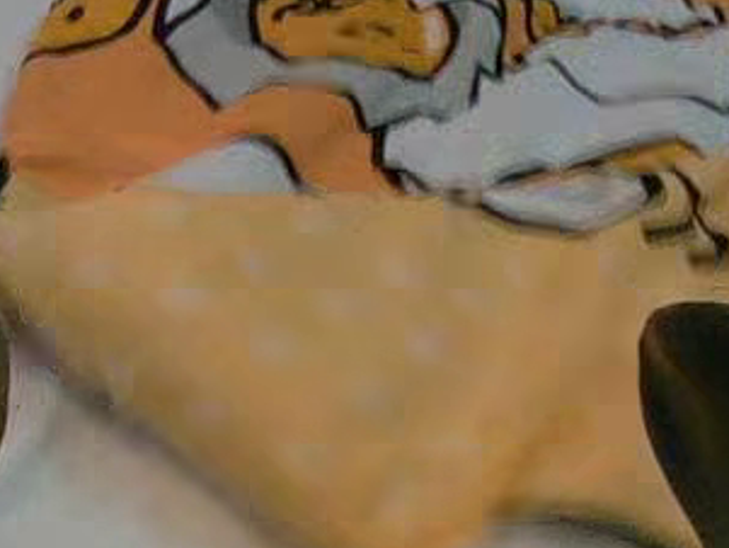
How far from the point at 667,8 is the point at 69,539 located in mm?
488

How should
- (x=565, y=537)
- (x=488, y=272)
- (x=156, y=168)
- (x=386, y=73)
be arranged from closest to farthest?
1. (x=565, y=537)
2. (x=488, y=272)
3. (x=156, y=168)
4. (x=386, y=73)

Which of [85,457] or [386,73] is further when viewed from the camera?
[386,73]

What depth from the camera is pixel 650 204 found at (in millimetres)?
326

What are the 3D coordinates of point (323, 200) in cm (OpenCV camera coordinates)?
(-1.4, -2.3, 30.0)

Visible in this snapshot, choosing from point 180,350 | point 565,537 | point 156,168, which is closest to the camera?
point 565,537

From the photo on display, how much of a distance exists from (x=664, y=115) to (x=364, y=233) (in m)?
0.226

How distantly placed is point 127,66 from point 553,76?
8.12 inches

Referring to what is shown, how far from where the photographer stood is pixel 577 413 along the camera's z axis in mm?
243

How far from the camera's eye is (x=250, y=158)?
0.360 m

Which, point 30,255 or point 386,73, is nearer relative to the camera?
point 30,255

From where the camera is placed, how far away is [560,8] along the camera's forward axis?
0.563 meters

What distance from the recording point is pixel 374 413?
0.248 meters

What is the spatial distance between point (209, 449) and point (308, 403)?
28 millimetres

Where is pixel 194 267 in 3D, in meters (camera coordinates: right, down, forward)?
(-0.047, -0.002, 0.266)

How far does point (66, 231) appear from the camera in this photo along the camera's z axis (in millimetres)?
268

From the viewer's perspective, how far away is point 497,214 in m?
0.322

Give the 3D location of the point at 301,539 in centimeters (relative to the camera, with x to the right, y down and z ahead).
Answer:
(-1.6, 6.3, 23.5)

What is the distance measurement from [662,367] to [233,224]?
0.617 feet

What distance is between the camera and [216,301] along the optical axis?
26.0cm

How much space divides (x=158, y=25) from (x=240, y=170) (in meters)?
0.132

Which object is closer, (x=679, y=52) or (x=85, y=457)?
(x=85, y=457)

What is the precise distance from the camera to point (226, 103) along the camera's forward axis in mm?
408
